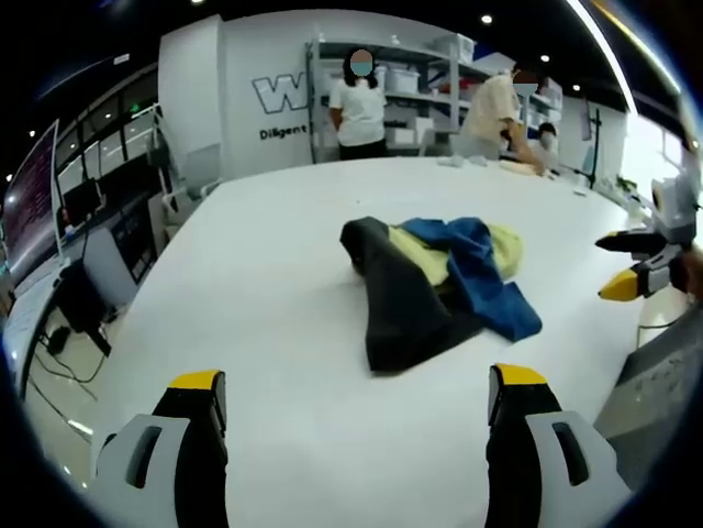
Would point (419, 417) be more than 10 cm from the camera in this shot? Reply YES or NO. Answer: YES
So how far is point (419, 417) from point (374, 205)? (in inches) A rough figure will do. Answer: About 18 in, straight-line.
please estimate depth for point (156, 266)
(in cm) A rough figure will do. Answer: It's roughly 35 cm from the lens.
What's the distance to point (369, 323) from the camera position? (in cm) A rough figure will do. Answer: Around 20 cm.
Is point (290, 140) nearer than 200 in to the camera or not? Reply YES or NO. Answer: YES
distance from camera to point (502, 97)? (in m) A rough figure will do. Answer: That's 1.00 m.
